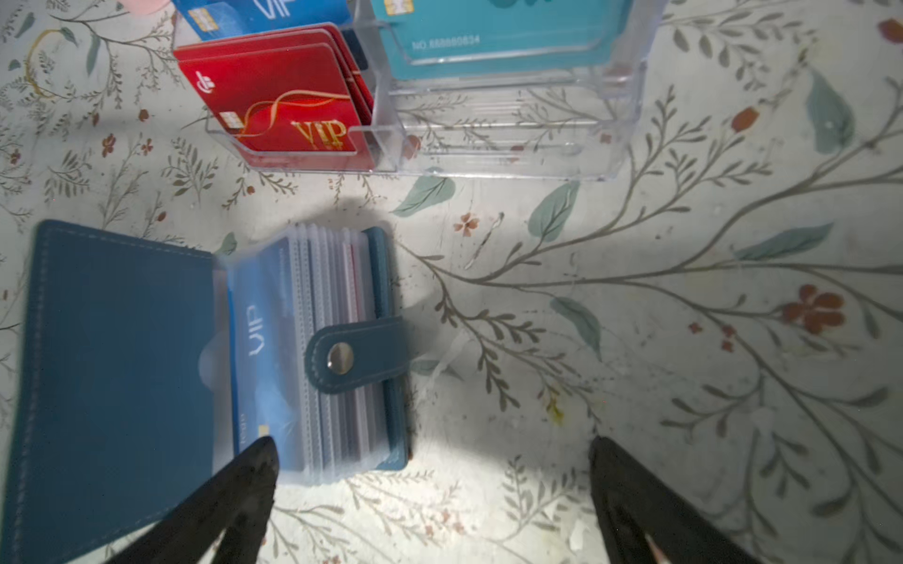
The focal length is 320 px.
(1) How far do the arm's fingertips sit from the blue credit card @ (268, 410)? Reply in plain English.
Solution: I estimate 73 mm.
